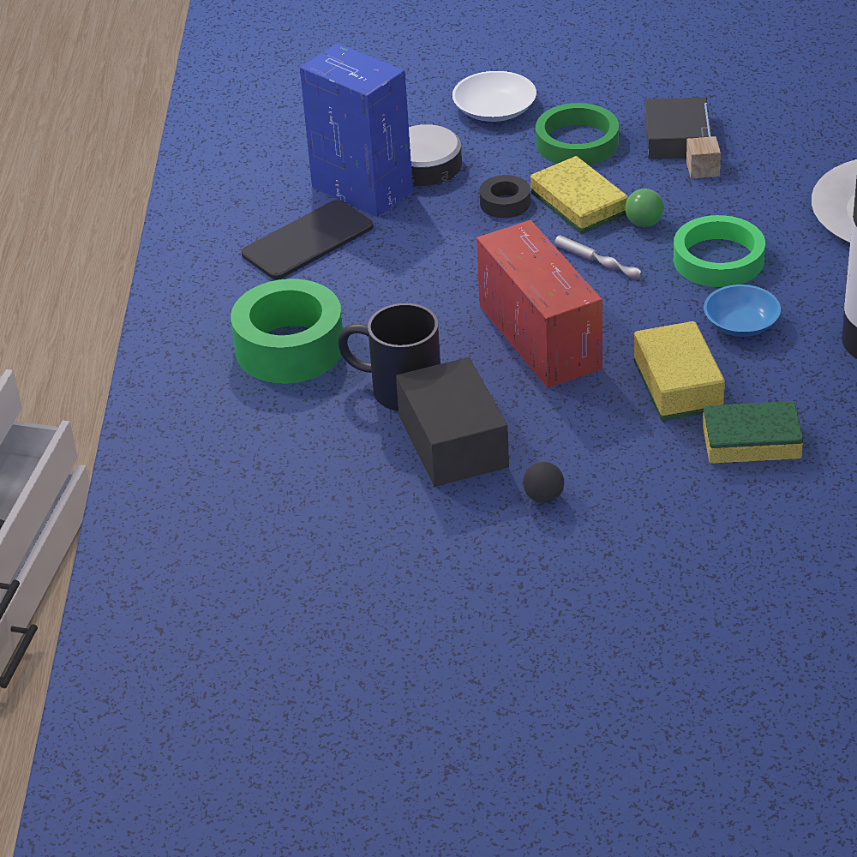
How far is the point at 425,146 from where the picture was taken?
254.0 cm

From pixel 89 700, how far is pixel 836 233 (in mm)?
979

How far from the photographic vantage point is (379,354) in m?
2.208

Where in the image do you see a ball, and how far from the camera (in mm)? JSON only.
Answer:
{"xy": [644, 207], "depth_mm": 2430}

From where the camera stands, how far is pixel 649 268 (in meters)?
2.404

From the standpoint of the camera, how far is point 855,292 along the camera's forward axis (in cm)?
222.5

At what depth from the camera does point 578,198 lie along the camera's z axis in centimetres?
246.4

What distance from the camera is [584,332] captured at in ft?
7.334

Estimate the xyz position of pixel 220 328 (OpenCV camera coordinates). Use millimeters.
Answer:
(-222, -107, 2362)

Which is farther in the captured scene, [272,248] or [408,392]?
[272,248]

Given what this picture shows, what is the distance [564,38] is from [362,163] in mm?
434

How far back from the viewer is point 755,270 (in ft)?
7.797

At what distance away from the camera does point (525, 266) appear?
2.266 meters

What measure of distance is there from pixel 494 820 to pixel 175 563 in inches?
17.15

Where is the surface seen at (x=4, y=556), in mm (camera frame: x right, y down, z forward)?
(-591, 179, 3082)

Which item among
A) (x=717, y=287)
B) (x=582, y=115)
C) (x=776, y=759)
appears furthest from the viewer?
(x=582, y=115)

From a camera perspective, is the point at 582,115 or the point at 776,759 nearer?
the point at 776,759

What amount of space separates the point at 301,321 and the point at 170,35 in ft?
7.140
